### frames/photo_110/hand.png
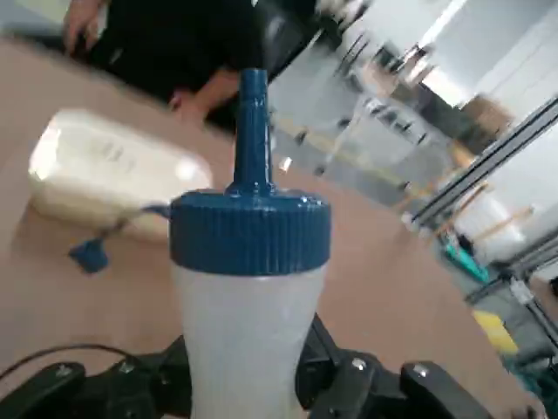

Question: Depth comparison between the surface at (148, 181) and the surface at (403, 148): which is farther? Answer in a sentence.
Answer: The surface at (403, 148) is deeper.

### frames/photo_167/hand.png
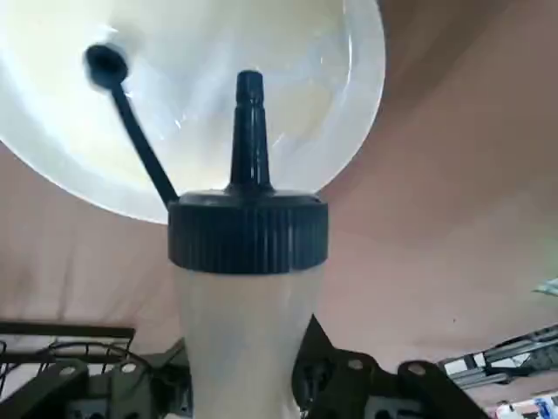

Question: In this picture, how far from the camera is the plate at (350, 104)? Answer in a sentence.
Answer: I'd estimate 0.6 feet.

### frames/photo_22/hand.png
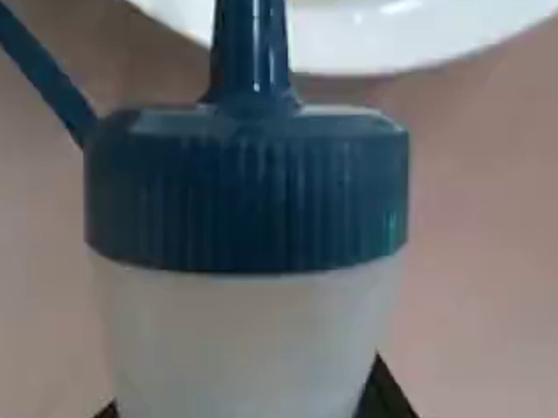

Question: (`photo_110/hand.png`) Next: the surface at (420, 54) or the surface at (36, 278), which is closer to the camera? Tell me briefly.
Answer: the surface at (36, 278)

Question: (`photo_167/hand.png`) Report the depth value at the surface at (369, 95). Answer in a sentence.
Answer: It's roughly 0.5 feet from the lens.

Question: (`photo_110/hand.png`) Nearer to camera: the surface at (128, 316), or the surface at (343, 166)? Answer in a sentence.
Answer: Pretty sure it's the surface at (128, 316).

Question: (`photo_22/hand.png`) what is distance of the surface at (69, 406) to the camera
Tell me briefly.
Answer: Estimated at 1.0 feet.

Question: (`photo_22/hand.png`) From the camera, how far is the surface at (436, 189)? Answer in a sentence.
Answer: It's about 0.9 feet away.

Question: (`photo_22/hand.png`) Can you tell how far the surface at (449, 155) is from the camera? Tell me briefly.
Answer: Around 0.8 feet.

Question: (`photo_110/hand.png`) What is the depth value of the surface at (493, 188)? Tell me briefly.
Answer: About 11.6 feet.

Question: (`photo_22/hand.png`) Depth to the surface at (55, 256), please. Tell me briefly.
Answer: Looks like 0.8 feet.

